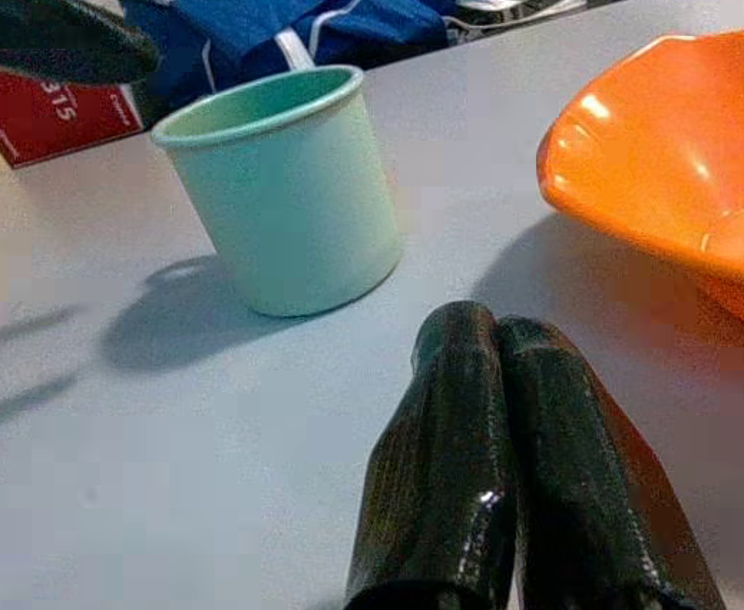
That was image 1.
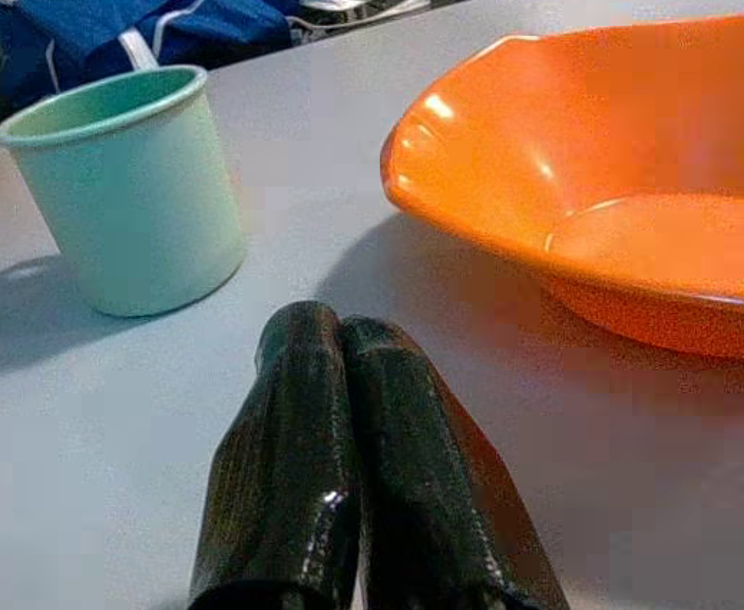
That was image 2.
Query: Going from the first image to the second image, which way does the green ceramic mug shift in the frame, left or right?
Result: left
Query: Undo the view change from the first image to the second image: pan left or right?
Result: left
